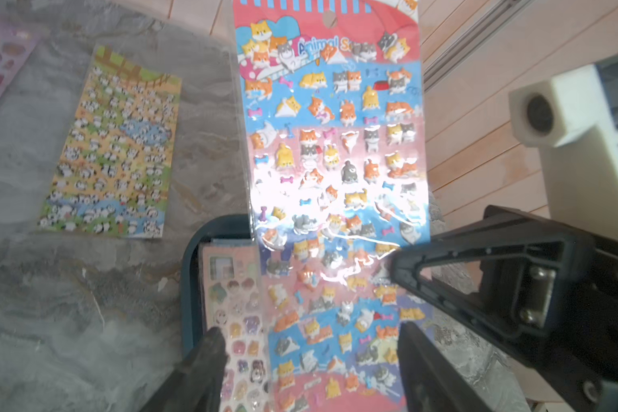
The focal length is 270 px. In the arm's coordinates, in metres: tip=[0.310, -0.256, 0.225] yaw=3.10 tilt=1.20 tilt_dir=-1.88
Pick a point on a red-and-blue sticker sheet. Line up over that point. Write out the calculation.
Red-and-blue sticker sheet: at (334, 169)
Where the gripper would land: (176, 376)
Gap right in the image ≈ 0.008 m
Gap up in the image ≈ 0.068 m
Image right, in the arm's axes = (cos(yaw), sin(yaw)) = (cos(3.10), sin(3.10)) = (-0.999, 0.042)
Image up, in the arm's axes = (-sin(yaw), cos(yaw)) = (-0.042, -0.999)
Move = gap right × image right + gap up × image up = 0.008 × (-0.999, 0.042) + 0.068 × (-0.042, -0.999) = (-0.011, -0.068) m
Target = tip + move = (0.310, -0.256) + (-0.011, -0.068) = (0.299, -0.324) m
Length of the move = √((-0.011)² + (-0.068)²) = 0.069 m
Already lined up (within 0.02 m)? 0.069 ≥ 0.02, so no
